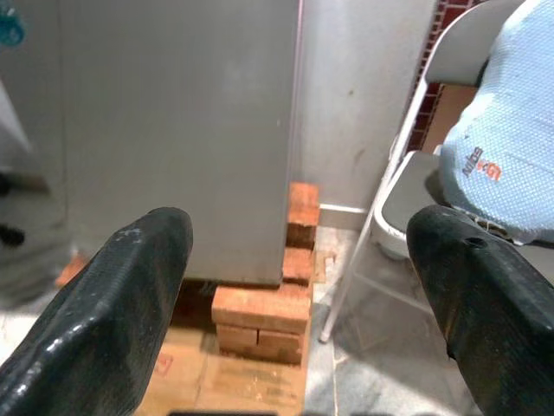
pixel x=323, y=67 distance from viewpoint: 89.8 cm
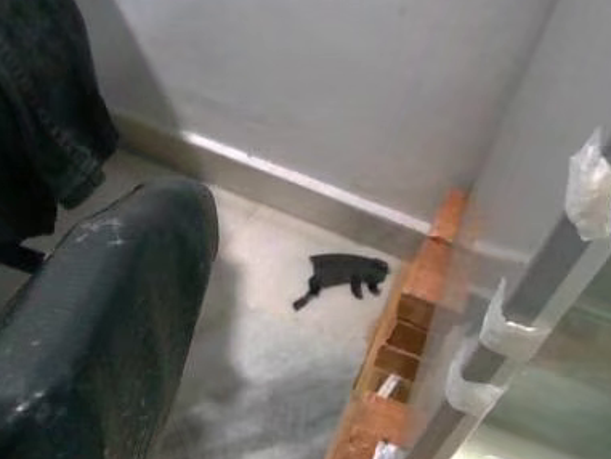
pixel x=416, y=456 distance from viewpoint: 54.9 cm
